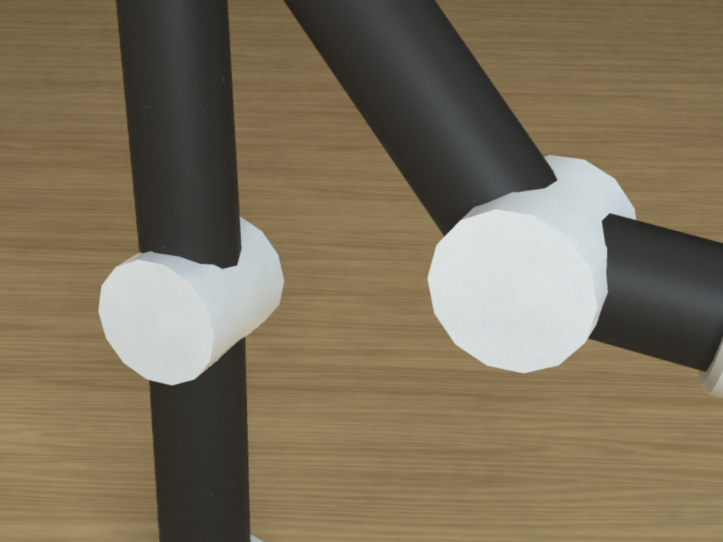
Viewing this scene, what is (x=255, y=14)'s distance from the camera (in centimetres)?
212.8

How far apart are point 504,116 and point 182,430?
23.8cm

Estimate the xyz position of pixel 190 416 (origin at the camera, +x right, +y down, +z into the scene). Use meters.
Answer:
(-0.082, 0.070, 0.575)

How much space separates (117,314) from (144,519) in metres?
0.23

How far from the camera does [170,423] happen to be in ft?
1.90

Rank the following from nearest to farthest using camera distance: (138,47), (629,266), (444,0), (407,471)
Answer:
(629,266)
(138,47)
(407,471)
(444,0)

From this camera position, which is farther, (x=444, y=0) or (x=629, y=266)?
(x=444, y=0)

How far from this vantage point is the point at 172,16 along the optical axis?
50.0 centimetres

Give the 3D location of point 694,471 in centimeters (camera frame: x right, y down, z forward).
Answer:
(22.3, 13.4, 79.7)

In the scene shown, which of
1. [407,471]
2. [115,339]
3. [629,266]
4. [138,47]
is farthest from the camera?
[407,471]

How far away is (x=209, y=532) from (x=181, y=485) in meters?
0.03

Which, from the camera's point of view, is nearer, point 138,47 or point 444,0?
point 138,47

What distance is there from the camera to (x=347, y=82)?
0.45 m

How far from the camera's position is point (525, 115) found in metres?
1.57

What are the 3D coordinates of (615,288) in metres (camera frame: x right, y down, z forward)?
(0.090, 0.006, 0.424)

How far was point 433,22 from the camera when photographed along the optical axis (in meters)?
0.44

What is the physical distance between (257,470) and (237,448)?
0.20 m

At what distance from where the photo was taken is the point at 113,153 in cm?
139.6

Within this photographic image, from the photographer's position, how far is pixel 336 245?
114.8cm

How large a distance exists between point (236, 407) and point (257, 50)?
4.475 feet

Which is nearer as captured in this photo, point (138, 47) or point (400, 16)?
point (400, 16)

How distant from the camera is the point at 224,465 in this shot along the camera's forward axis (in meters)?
0.59

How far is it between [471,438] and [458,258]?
0.42m
